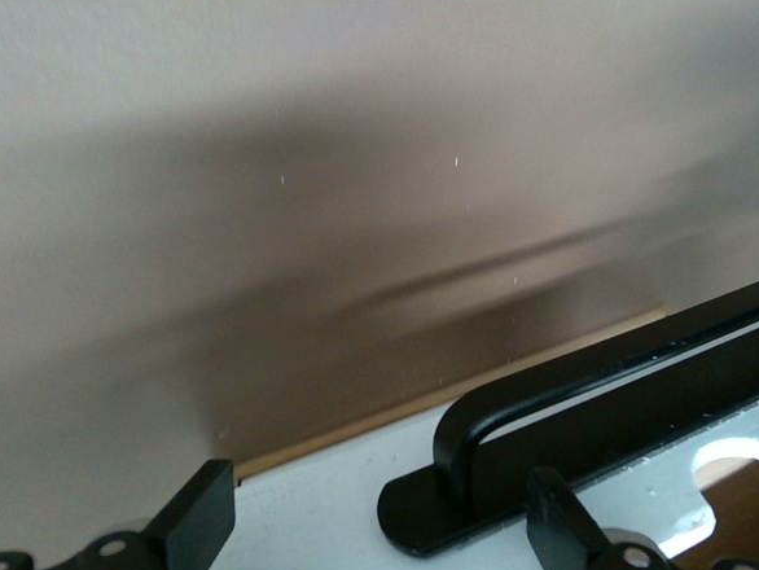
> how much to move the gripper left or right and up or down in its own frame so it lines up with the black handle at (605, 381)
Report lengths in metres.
0.075 m to the right, then 0.028 m up
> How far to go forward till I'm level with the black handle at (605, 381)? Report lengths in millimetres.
9 mm
